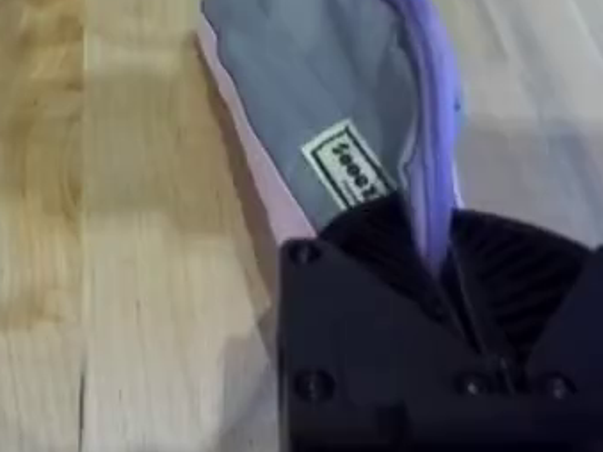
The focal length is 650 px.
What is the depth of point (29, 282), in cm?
27.0
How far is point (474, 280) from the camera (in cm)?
16.4
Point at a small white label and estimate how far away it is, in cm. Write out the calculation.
Pixel: (349, 162)
Edge pixels: (322, 184), (370, 151)
Size in the image = √((370 - 322)² + (184 - 151)²) = 58 px
True size ≈ 1.8 cm
Depth = focal length · true size / size in the image = 650 · 1.8 / 58 = 20.2 cm
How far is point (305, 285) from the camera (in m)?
0.155
